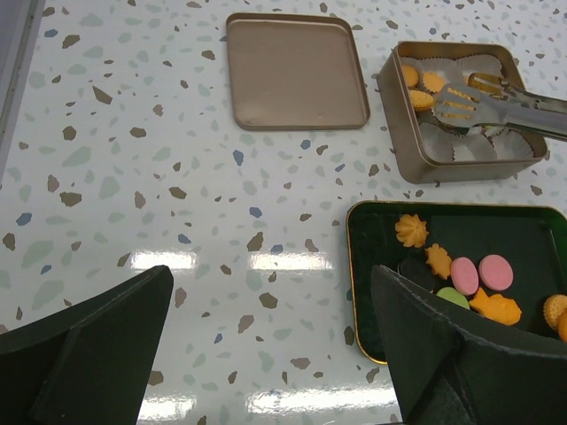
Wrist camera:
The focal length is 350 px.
Q1. Report the 3D vector pointing from the gripper's fingertips to the orange cookie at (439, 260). Axes: x right, y down, z forward. Units: centimeters.
A1. (18.6, 2.9, 25.8)

